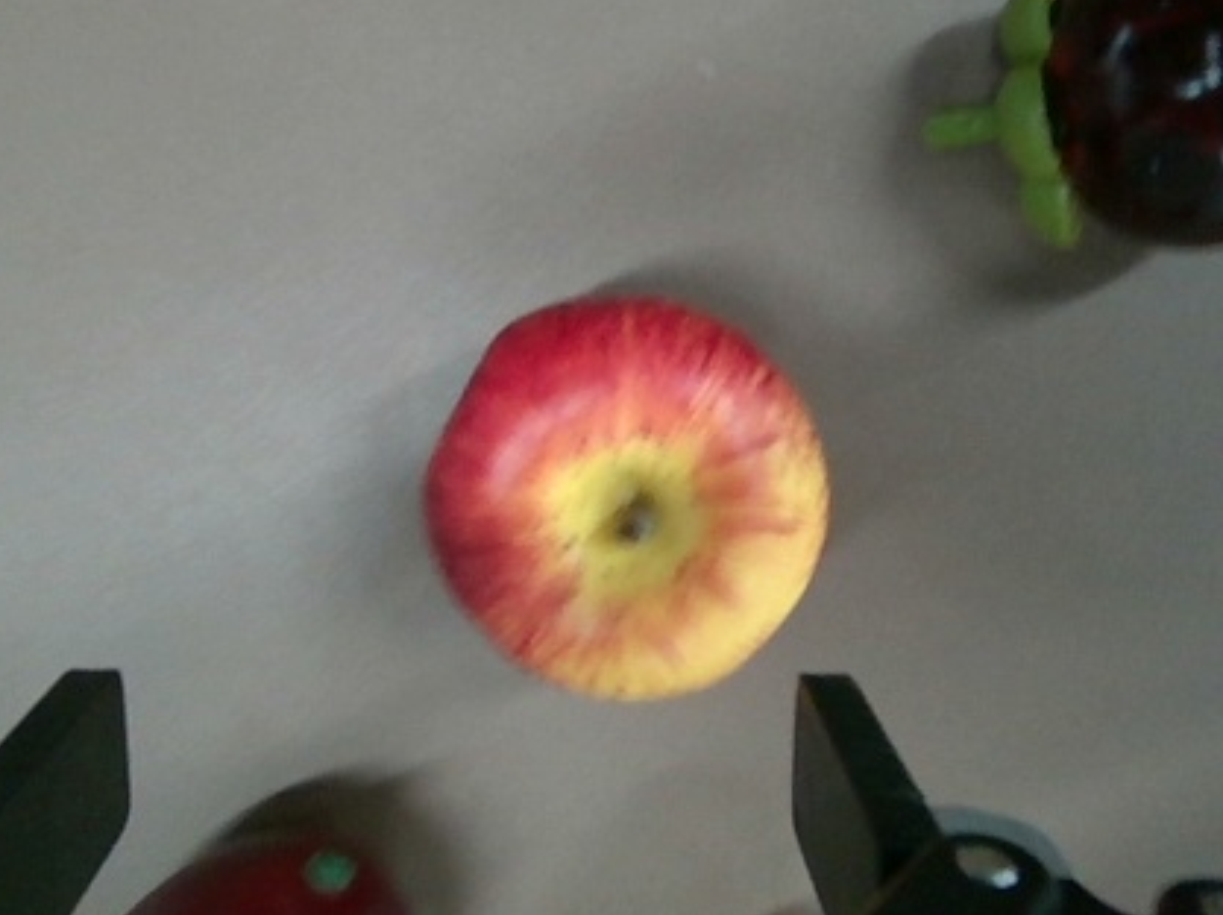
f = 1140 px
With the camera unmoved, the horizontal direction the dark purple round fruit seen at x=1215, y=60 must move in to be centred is left.
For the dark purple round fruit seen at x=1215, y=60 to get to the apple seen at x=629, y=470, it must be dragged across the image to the left.
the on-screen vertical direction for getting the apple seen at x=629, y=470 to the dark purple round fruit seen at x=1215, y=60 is up
